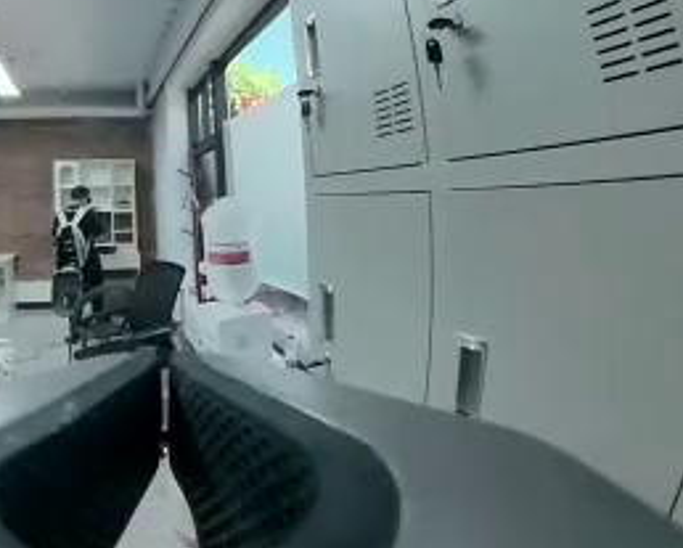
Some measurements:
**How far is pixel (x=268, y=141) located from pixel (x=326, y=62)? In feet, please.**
7.1

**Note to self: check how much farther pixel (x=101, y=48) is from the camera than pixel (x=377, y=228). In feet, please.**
7.6

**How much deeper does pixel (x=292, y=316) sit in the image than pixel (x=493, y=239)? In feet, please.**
7.7

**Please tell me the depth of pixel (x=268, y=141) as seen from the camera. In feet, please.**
8.7

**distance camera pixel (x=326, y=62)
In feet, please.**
2.0

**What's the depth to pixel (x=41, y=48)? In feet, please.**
8.4

